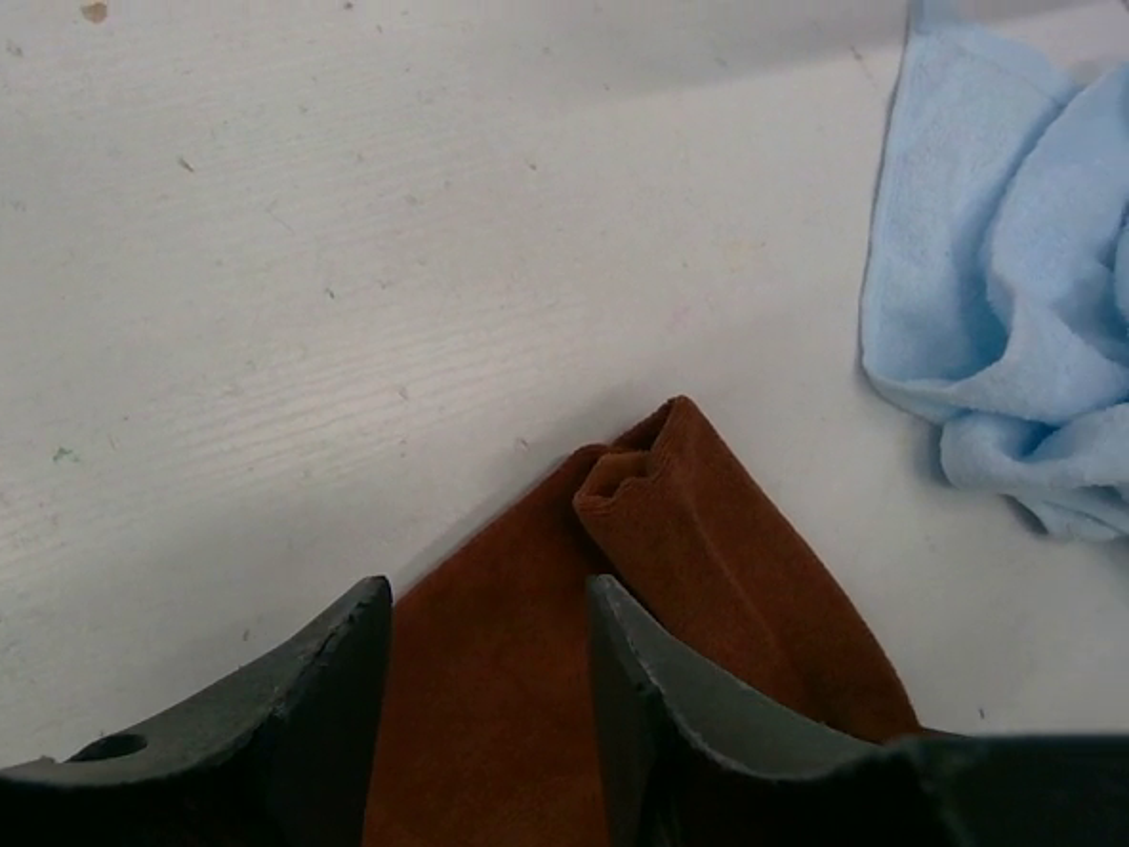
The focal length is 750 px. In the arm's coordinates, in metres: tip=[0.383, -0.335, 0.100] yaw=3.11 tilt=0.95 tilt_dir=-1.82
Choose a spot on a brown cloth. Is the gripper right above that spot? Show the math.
Brown cloth: at (487, 796)
Spot straight below the gripper: (417, 561)
Gap right in the image ≈ 0.020 m
Gap up in the image ≈ -0.070 m
Image right, in the arm's axes = (cos(yaw), sin(yaw)) = (cos(3.11), sin(3.11)) = (-1.000, 0.032)
Image up, in the arm's axes = (-sin(yaw), cos(yaw)) = (-0.032, -1.000)
Move = gap right × image right + gap up × image up = 0.020 × (-1.000, 0.032) + (-0.070) × (-0.032, -1.000) = (-0.018, 0.071) m
Target = tip + move = (0.383, -0.335) + (-0.018, 0.071) = (0.365, -0.264) m
Length of the move = √((-0.018)² + 0.071²) = 0.073 m
Lined up (within 0.02 m)? 0.073 ≥ 0.02, so no
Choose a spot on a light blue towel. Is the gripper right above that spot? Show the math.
Light blue towel: at (996, 296)
Spot straight below the gripper: (417, 561)
Gap right in the image ≈ 0.213 m
Gap up in the image ≈ 0.098 m
Image right, in the arm's axes = (cos(yaw), sin(yaw)) = (cos(3.11), sin(3.11)) = (-1.000, 0.032)
Image up, in the arm's axes = (-sin(yaw), cos(yaw)) = (-0.032, -1.000)
Move = gap right × image right + gap up × image up = 0.213 × (-1.000, 0.032) + 0.098 × (-0.032, -1.000) = (-0.216, -0.091) m
Target = tip + move = (0.383, -0.335) + (-0.216, -0.091) = (0.167, -0.426) m
Length of the move = √((-0.216)² + (-0.091)²) = 0.234 m
Lined up (within 0.02 m)? 0.234 ≥ 0.02, so no
